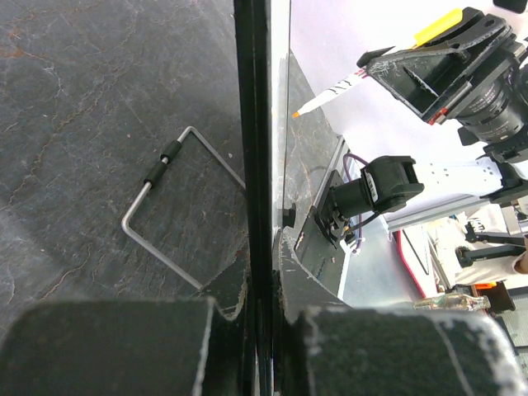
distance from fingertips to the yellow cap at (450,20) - 27cm
